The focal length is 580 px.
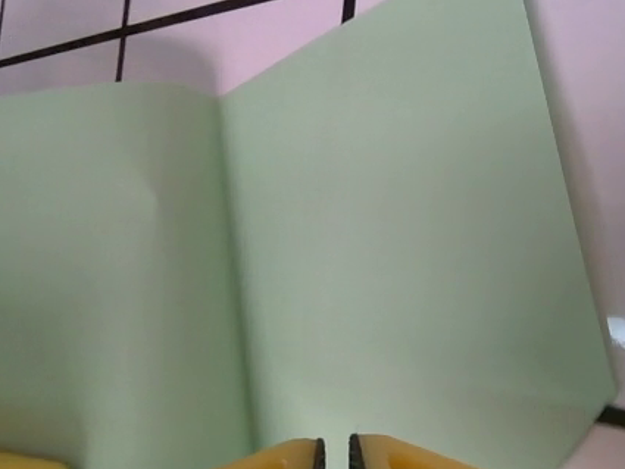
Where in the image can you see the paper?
(415, 233)

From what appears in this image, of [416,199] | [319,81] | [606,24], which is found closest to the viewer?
[606,24]

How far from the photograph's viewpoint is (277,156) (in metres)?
0.16

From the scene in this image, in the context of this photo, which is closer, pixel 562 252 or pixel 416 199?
pixel 562 252

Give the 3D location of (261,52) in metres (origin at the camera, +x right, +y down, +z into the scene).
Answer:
(-0.015, -0.053, 0.172)

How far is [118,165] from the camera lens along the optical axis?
6.27 inches

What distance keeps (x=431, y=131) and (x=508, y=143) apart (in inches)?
0.74

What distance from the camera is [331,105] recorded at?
154mm

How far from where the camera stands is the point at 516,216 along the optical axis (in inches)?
4.80

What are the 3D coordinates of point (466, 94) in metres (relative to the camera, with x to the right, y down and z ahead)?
(0.035, -0.032, 0.132)

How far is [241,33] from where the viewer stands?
0.583ft

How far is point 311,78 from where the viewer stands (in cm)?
15.9

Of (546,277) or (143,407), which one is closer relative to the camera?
(546,277)

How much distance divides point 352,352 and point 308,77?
75 mm

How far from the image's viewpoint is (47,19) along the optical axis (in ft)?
0.82

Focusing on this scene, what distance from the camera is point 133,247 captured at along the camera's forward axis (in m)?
0.15
